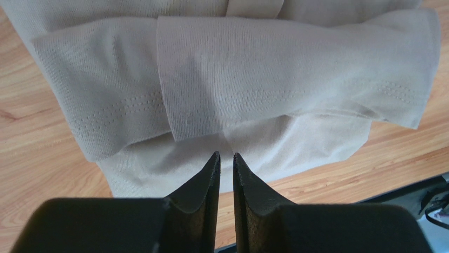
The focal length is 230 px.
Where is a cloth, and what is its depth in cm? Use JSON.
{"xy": [262, 79], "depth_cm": 10.7}
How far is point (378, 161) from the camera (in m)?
0.264
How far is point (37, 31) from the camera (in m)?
0.103
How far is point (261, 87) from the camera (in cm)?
10.8
